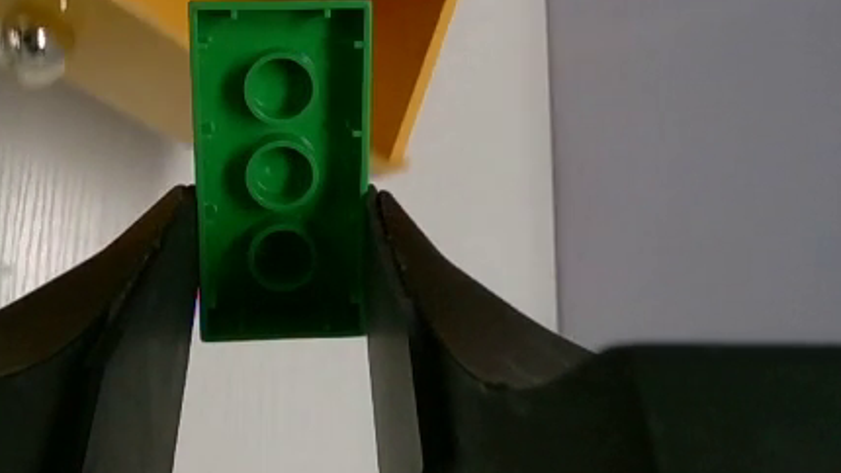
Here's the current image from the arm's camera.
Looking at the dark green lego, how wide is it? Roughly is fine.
About 3 cm.
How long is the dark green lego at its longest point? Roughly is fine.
About 6 cm.
